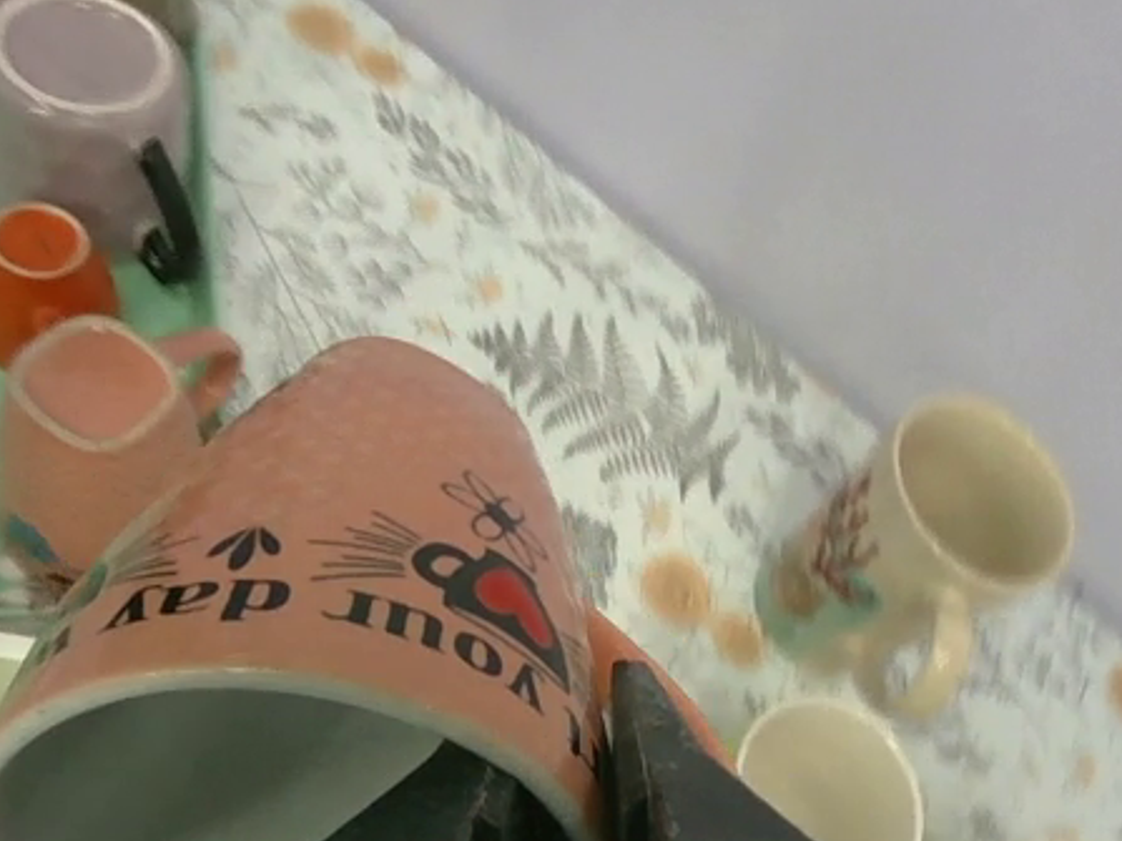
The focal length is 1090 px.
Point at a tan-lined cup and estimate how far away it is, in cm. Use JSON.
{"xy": [874, 563], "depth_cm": 46.4}
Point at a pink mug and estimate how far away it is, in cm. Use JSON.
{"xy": [104, 417], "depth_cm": 36.8}
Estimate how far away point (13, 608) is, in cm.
43.0
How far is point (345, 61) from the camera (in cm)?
62.2
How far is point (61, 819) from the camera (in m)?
0.133
